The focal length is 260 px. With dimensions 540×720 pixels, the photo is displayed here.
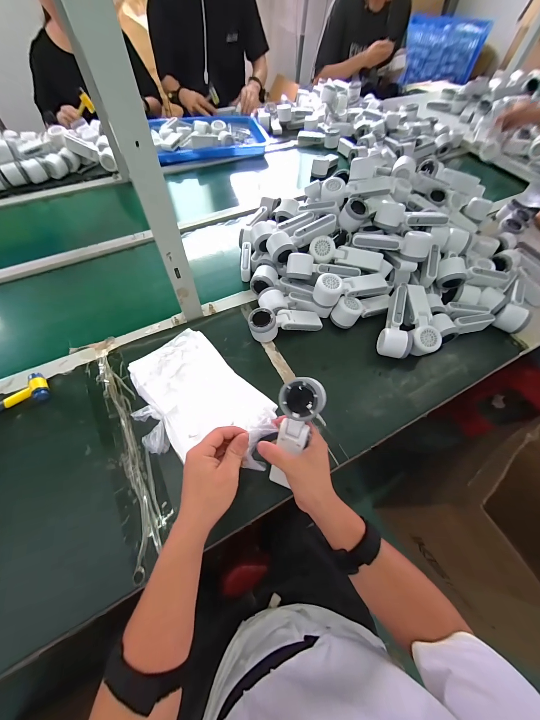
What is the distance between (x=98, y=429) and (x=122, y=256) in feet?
1.608

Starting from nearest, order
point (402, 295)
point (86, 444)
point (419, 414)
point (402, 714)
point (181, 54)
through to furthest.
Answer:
point (402, 714), point (86, 444), point (419, 414), point (402, 295), point (181, 54)

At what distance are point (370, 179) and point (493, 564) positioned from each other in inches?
36.96

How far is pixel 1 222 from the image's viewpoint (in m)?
1.409

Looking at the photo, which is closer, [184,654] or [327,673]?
[184,654]

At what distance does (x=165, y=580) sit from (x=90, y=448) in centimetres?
28.2

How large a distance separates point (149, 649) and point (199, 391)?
30.8cm

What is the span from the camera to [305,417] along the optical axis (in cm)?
35.4

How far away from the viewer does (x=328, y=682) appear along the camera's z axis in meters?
0.303

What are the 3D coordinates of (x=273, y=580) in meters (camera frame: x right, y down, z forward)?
(0.007, 0.411, 0.494)

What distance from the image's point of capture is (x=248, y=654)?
1.342ft

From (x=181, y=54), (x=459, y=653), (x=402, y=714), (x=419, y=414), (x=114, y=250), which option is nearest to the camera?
(x=402, y=714)

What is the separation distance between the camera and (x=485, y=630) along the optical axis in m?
0.743

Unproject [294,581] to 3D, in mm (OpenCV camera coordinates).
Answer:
(45, 411, 490)

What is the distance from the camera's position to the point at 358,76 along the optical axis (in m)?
1.474

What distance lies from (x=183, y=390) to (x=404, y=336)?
1.463 ft

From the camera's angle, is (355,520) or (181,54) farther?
(181,54)

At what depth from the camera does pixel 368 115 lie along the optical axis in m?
1.120

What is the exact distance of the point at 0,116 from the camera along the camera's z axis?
1581 millimetres

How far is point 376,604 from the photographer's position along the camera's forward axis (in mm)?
335

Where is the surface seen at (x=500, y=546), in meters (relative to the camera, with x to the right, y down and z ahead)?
(0.485, 0.393, 0.556)

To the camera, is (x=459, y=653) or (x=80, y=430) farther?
(x=80, y=430)

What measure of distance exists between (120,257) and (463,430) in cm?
145.6
